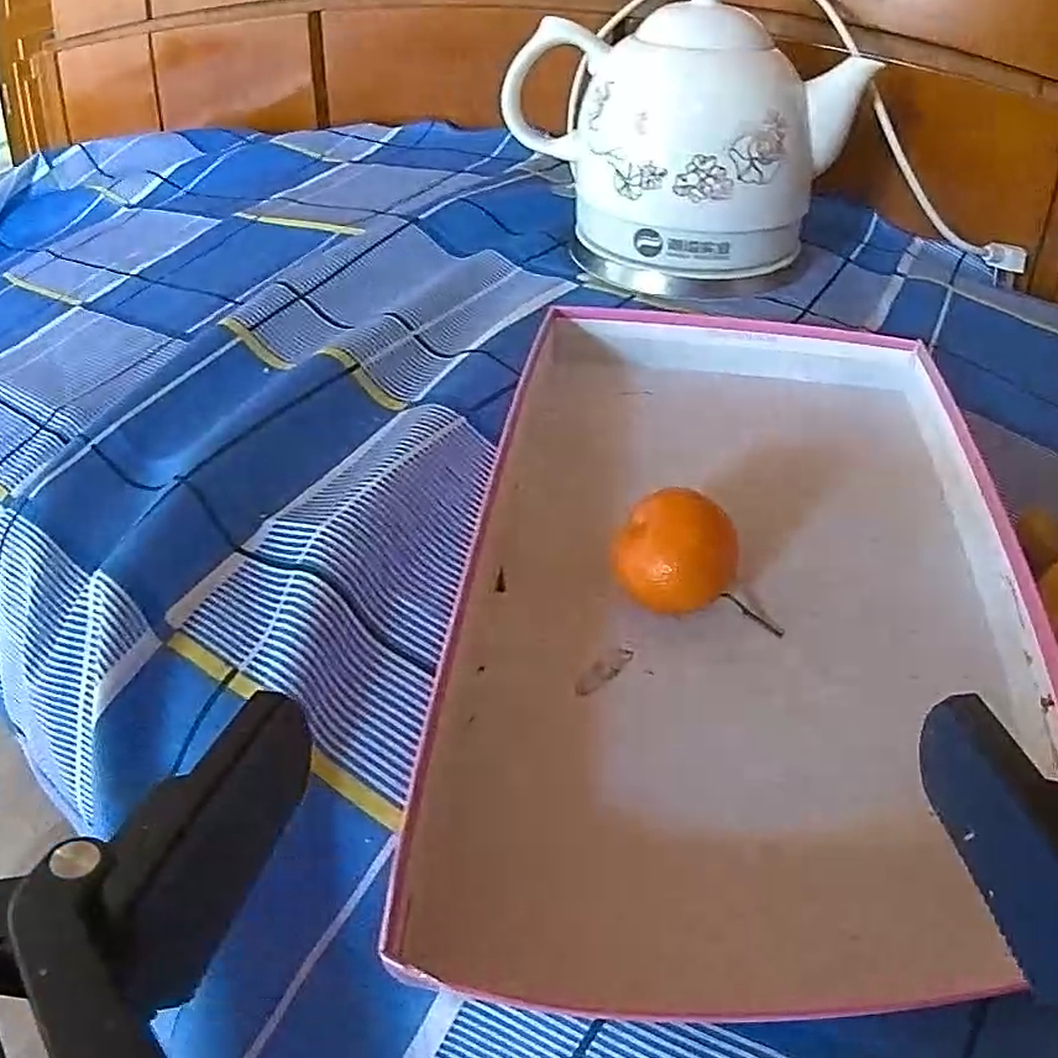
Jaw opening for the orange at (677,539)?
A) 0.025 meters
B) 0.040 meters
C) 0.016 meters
B)
